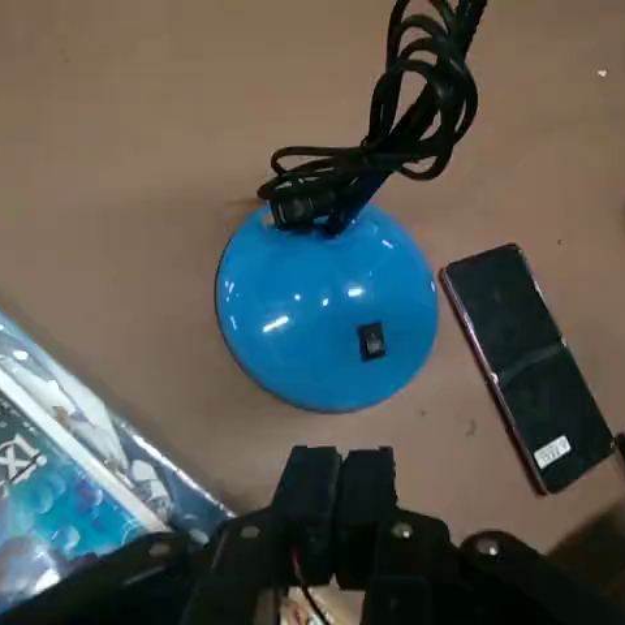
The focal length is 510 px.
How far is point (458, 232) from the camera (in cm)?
36.8
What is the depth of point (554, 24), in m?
0.484
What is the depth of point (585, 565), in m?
0.332
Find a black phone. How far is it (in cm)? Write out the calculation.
Position in the image: (547, 404)
Edge pixels: (472, 255), (581, 475)
Span in the image = sqrt((581 - 472)^2 + (475 - 255)^2) = 246 px
Actual span ≈ 16.8 cm
Distance = focal length * actual span / span in the image = 510 * 16.8 / 246 = 34.8 cm
